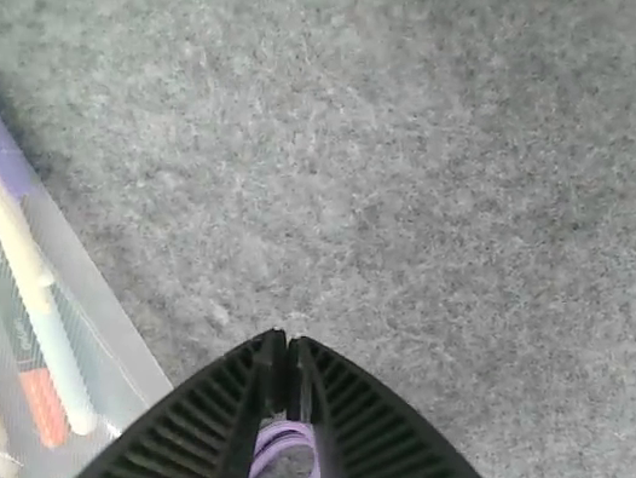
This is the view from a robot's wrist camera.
Which one's further back, the surface at (373, 301) or the surface at (214, 422)?
The surface at (373, 301).
Estimate the camera's range to the surface at (186, 200).
~9.6 in.
Find the distance between the surface at (51, 145) and the camera.
~9.5 in.
distance from camera to the surface at (34, 383)?
~10.4 in.
How far from the camera would you say the surface at (192, 247) is?
~9.7 in.
Determine whether the surface at (502, 234) is positioned at a distance of less than 20 in from the camera.
Yep.
